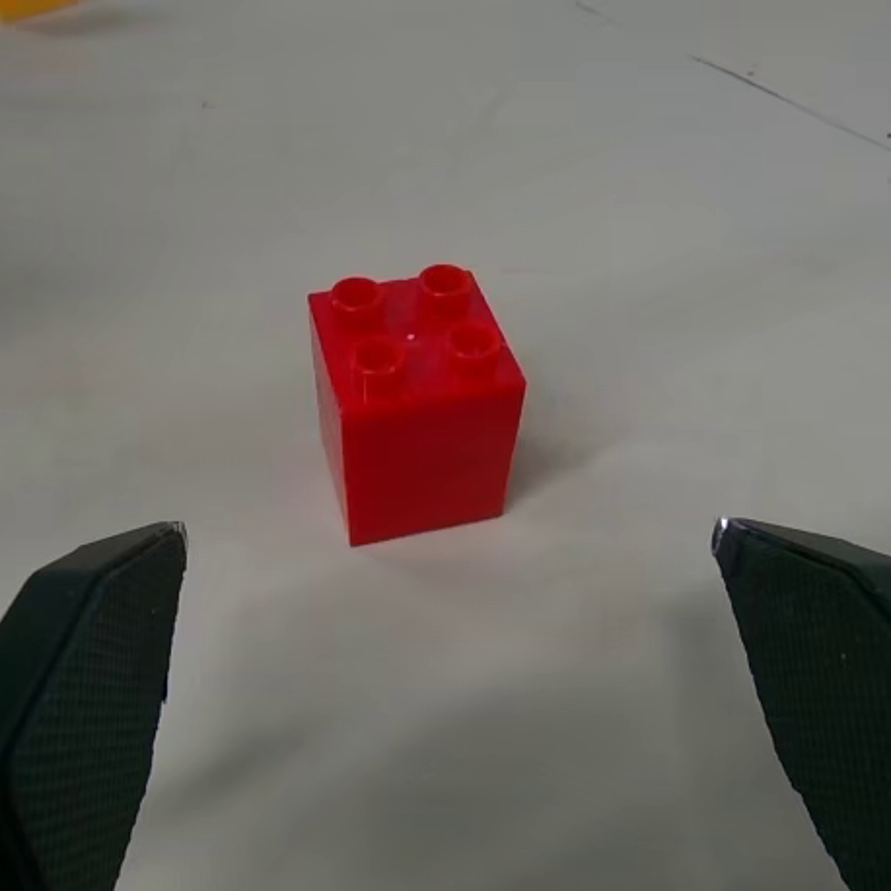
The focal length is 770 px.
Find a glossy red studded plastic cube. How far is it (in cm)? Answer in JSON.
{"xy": [417, 403], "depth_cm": 11.9}
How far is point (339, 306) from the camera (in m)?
0.13
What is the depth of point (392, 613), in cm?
13.4
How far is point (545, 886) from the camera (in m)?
0.10
